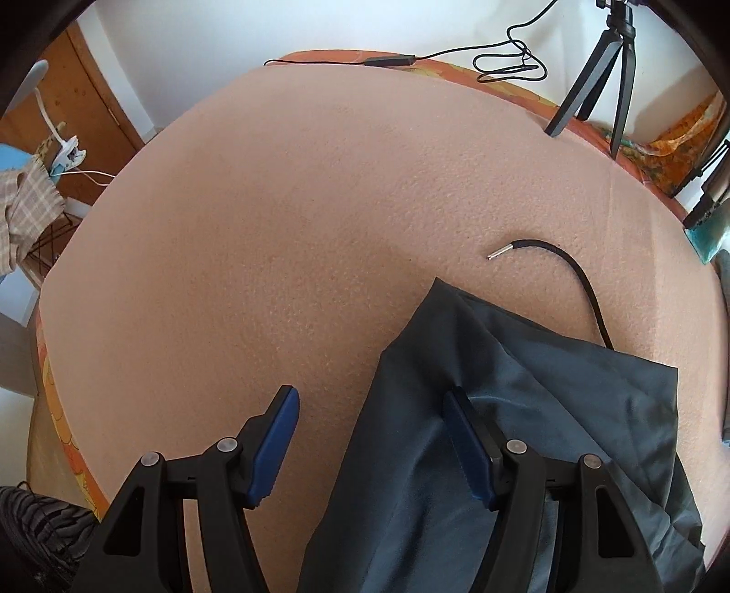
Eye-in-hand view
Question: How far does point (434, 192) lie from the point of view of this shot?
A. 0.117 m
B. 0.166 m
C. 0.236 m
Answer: B.

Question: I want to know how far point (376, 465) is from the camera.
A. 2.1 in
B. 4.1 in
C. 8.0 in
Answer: B.

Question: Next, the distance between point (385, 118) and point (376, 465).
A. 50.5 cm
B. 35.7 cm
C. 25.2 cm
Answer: C.

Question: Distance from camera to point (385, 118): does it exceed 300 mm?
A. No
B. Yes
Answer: A.

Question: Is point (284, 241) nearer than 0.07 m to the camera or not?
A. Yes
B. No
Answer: B.

